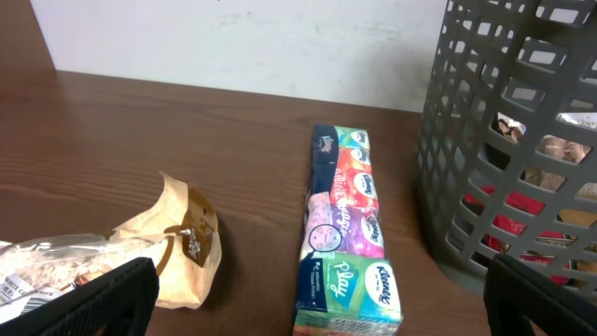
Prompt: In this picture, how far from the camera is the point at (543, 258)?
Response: Roughly 23.4 centimeters.

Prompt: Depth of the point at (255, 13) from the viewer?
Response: Somewhere near 54.0 centimeters.

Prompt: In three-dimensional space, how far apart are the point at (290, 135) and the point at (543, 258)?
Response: The distance is about 35.2 centimeters.

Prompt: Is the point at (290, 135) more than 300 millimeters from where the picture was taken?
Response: yes

